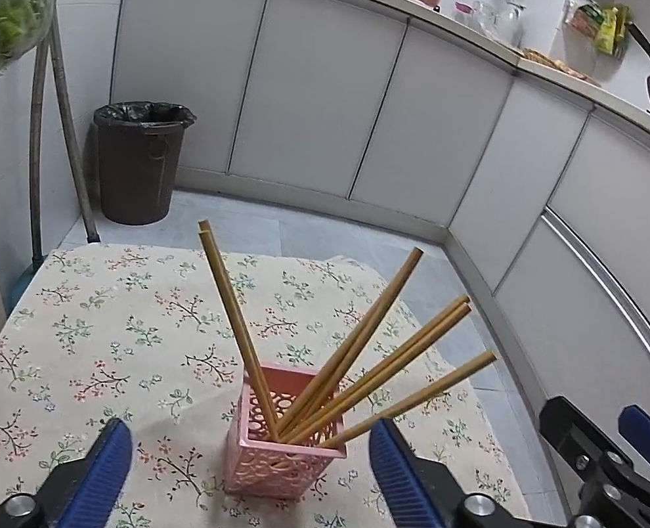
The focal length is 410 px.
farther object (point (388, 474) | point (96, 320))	Point (96, 320).
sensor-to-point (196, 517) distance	11 inches.
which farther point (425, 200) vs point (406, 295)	Point (425, 200).
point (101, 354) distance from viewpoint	14 inches.
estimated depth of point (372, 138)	49 inches.
